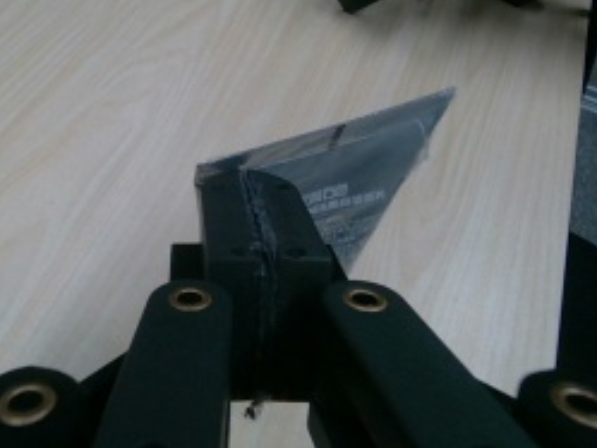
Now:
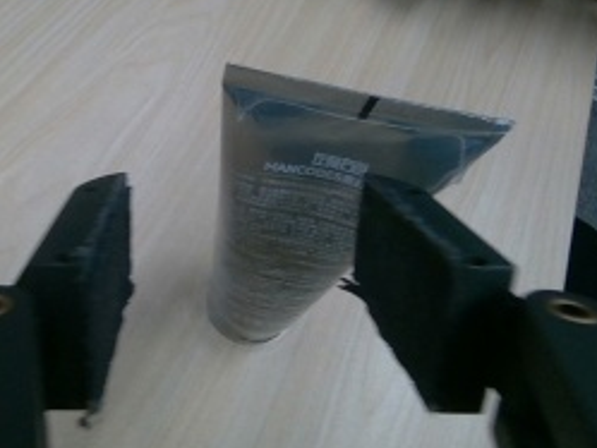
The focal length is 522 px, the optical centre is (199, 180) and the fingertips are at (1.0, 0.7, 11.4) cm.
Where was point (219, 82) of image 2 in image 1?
[196, 117]
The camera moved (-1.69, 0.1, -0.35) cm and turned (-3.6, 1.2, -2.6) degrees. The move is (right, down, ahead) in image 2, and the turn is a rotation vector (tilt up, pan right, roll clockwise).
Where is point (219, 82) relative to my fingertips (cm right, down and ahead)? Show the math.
Same point in image 1: (196, 117)
Lens distortion: small
With the camera's turn undone = (196, 117) rotated by (3.6, -1.2, 2.6) degrees = (189, 83)
Disparity in x = 189 − 219 = -30 px
Pixels from centre = 189 − 199 = -10 px
Depth = (focal length × move right − pixels from centre × move ahead) ÷ disparity = (522 × (-1.69) − (-10) × (-0.35)) ÷ (-30) = (-882.18 − 3.5) ÷ (-30) = -885.68 ÷ (-30) = 29.5 cm
Right of the camera = (x − centre x) × depth ÷ focal length = (219 − 199) × 29.5 ÷ 522 = 1.1 cm
Down from the camera = (y − centre y) × depth ÷ focal length = (82 − 180) × 29.5 ÷ 522 = -5.5 cm
Offset = (right, down, depth) − fingertips = (1.1, -5.5, 29.5) − (1.0, 0.7, 11.4) = (0.1, -6.2, 18.1) cm
Between the fingers? no
